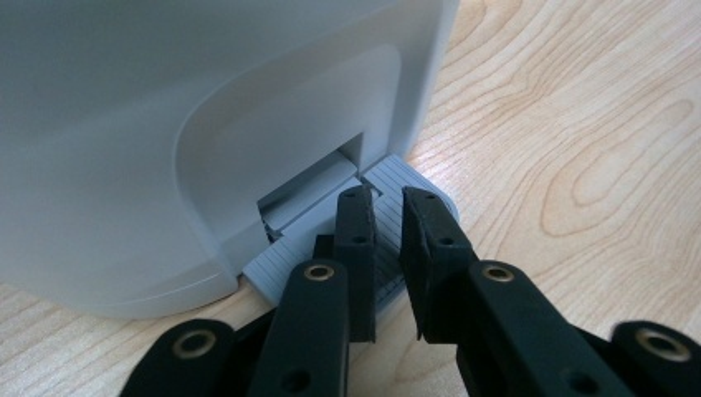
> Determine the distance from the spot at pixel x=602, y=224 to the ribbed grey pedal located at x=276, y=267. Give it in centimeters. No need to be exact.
approx 12 centimeters
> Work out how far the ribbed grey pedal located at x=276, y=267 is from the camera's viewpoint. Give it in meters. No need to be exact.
Estimated at 0.09 meters.
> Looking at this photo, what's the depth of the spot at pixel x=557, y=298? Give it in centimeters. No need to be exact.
About 12 centimeters from the camera.
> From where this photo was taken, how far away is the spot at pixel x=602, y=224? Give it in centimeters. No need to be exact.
Looks like 13 centimeters.
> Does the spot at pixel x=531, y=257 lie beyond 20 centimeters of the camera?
no
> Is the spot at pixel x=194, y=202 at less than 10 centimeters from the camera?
yes
